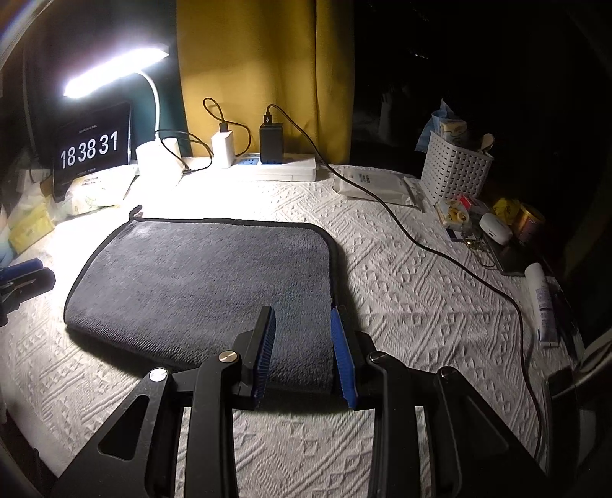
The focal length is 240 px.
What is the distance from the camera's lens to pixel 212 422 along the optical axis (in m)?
0.046

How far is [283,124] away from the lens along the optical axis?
359mm

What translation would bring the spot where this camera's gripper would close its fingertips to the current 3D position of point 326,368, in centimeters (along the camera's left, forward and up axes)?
(-1.5, 2.3, -4.7)

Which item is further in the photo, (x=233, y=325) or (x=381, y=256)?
(x=381, y=256)

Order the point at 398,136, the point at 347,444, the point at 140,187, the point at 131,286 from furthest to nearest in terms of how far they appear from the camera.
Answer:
the point at 398,136 → the point at 140,187 → the point at 131,286 → the point at 347,444

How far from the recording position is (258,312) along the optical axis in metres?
0.191

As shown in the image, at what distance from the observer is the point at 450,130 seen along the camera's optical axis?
0.938 ft

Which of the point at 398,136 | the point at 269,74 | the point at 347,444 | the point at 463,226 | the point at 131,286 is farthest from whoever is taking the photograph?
the point at 398,136

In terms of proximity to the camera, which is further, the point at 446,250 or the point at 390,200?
the point at 390,200

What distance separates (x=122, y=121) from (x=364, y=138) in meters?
0.519

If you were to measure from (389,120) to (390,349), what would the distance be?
0.392 m

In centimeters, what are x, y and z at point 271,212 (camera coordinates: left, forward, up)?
(4.5, 32.7, 5.3)

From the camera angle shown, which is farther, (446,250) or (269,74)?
(269,74)

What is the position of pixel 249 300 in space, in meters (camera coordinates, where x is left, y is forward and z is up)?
(0.048, 0.201, -0.045)

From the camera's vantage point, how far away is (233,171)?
379 mm

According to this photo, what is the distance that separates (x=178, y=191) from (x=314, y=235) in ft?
0.839

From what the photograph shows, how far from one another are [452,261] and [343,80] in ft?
1.073

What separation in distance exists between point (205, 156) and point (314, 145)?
9.10 inches

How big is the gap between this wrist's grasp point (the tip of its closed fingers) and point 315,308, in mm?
70

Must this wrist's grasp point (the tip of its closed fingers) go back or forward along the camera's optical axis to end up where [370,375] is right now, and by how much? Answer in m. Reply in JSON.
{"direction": "back", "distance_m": 0.058}

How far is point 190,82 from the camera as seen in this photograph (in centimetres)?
32.6

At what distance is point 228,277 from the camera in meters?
0.222

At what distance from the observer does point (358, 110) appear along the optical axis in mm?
373

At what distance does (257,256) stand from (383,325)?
145mm

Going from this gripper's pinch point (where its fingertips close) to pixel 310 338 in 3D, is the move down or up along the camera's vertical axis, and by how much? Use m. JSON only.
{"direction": "down", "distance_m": 0.030}

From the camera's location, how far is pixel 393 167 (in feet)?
1.461

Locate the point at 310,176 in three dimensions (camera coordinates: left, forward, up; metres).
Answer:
(-0.012, 0.390, 0.126)
